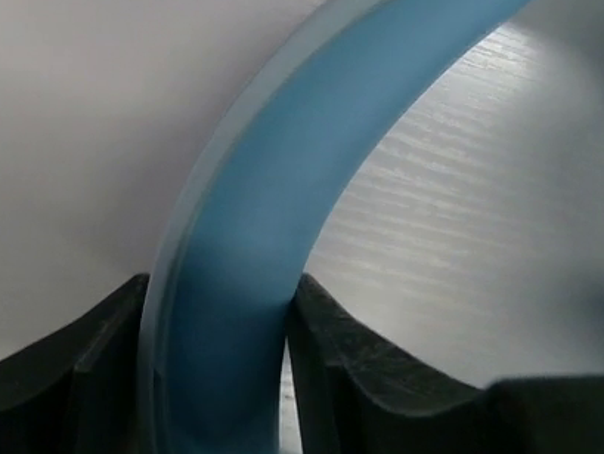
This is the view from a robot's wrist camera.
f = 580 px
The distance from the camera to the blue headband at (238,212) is eleven centimetres.
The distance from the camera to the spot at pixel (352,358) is nine centimetres.
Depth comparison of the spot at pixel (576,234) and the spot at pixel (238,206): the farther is the spot at pixel (576,234).
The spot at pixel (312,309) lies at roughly eleven centimetres from the camera.
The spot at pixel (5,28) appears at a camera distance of thirteen centimetres.
